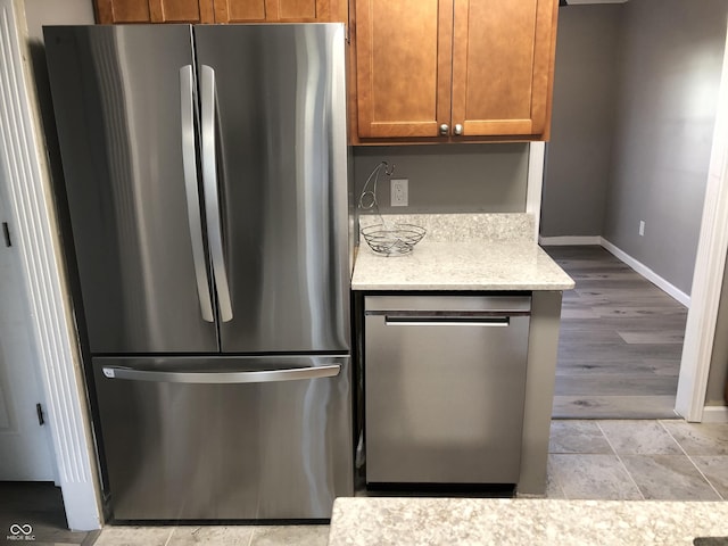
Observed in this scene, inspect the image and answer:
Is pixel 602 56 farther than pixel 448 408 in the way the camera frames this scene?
Yes

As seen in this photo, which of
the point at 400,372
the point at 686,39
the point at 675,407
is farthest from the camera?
the point at 686,39

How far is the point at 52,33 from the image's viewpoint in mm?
1688

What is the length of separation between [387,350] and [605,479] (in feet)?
3.67

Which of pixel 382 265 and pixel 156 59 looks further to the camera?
pixel 382 265

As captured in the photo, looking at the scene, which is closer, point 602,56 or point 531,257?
point 531,257

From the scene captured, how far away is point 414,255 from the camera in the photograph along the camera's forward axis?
2.30 m

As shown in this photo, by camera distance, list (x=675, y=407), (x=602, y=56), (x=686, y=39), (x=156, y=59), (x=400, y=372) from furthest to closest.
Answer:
(x=602, y=56), (x=686, y=39), (x=675, y=407), (x=400, y=372), (x=156, y=59)

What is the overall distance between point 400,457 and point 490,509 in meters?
1.36

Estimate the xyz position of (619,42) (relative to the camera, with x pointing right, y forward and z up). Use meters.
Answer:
(2.47, 5.58, 2.23)

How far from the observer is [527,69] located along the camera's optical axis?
2.08 meters

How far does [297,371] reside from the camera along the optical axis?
194 centimetres

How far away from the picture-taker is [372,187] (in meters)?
2.54

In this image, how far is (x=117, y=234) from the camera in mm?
1841

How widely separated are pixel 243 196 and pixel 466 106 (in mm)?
906

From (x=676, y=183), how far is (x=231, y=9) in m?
3.75

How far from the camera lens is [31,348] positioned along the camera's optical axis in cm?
223

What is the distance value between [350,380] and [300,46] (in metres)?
1.08

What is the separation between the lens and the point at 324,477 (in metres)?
2.07

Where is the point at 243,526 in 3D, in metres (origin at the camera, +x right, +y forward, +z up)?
(-0.44, 2.12, -0.93)

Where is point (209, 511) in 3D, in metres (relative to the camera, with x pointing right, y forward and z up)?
(-0.56, 2.11, -0.87)

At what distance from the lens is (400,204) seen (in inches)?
100

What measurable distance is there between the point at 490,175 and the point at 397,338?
0.93 meters
